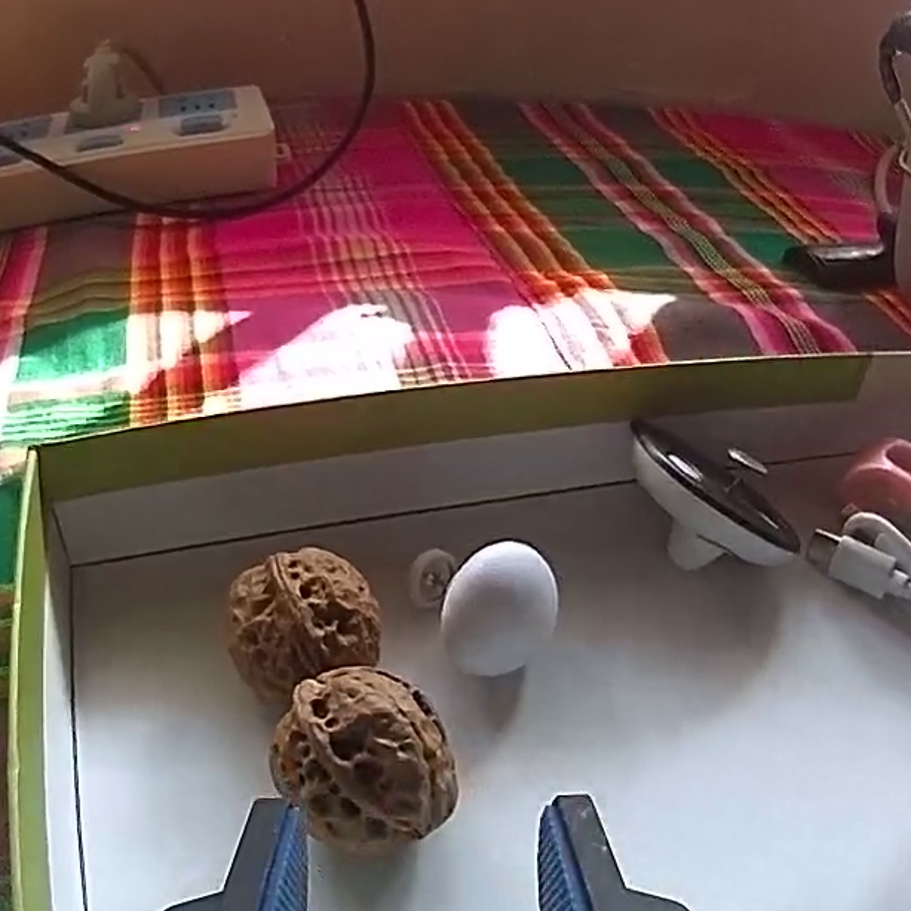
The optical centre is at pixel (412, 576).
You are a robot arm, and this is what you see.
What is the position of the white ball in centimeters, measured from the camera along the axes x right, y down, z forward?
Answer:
[1.5, 0.3, 16.7]
